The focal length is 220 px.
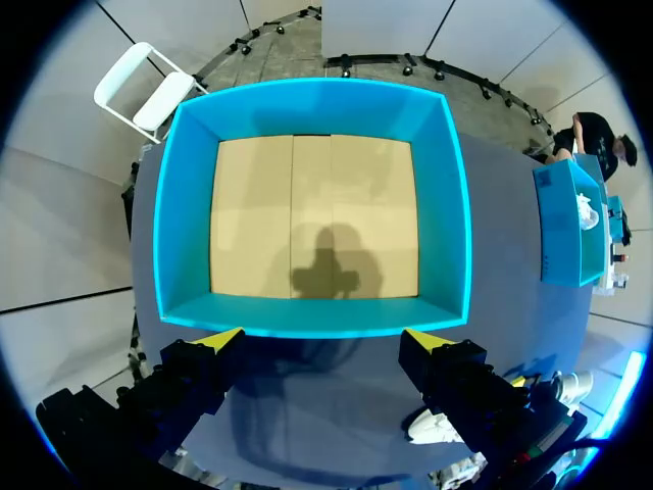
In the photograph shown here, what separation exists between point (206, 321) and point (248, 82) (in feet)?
5.37

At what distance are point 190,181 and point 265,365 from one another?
33.6cm

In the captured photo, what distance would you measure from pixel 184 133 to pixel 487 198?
0.56 m

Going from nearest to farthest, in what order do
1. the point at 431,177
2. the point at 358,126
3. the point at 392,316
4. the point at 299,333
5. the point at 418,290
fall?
the point at 299,333, the point at 392,316, the point at 431,177, the point at 358,126, the point at 418,290

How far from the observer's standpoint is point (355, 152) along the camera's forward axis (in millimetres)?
339

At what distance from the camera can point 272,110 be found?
10.43 inches

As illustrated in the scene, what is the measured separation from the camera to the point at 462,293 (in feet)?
0.69

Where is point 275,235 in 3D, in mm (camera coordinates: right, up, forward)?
(-78, 24, 340)

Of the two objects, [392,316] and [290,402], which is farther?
[290,402]

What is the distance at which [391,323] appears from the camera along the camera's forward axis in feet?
0.72

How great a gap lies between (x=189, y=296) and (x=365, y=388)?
34.7 centimetres

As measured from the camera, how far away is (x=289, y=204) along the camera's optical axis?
1.114 feet

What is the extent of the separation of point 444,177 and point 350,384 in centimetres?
37.6

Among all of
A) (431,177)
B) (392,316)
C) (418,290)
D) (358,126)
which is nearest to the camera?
(392,316)

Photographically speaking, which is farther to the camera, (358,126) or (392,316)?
(358,126)

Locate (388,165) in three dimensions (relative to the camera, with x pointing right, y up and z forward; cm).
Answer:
(10.9, 14.5, 34.0)

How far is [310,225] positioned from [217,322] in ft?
0.66

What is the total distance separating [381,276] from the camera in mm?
341

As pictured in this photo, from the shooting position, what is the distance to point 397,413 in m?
0.34

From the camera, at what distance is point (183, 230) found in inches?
10.18

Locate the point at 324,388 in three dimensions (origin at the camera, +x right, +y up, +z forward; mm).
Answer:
(1, -257, 343)

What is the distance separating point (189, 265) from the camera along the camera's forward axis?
0.28m

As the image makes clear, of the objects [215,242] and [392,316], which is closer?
[392,316]
